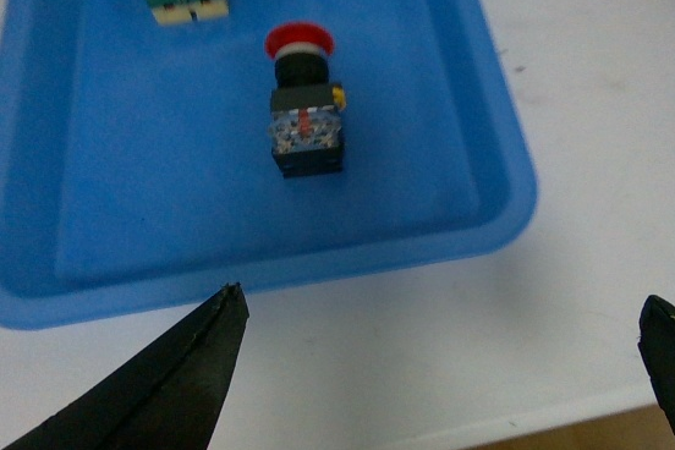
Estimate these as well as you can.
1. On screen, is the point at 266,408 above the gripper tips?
no
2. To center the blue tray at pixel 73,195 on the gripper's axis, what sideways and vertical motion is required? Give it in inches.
7.4 in left and 2.8 in down
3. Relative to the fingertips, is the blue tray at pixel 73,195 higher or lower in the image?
higher
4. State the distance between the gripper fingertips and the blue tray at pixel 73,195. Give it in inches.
10.1 in
